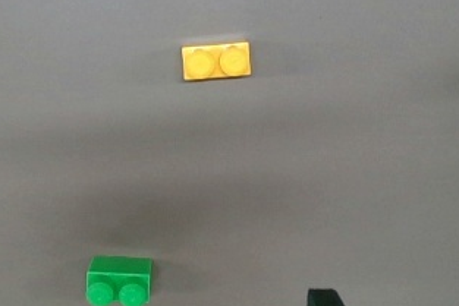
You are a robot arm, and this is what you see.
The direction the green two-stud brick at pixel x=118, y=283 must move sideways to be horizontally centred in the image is right.
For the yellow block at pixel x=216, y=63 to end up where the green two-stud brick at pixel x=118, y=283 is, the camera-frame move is 0.095 metres left, 0.216 metres down and 0.032 metres forward.
